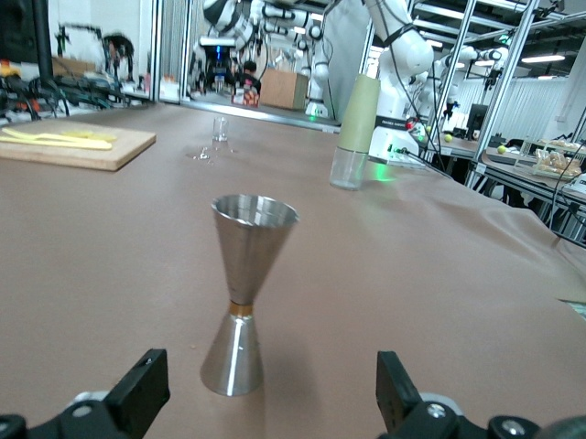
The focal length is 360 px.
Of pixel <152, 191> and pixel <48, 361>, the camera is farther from pixel <152, 191>.
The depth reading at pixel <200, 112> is 1752mm.
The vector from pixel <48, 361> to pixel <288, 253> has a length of 254mm.
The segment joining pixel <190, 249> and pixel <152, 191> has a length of 202mm.
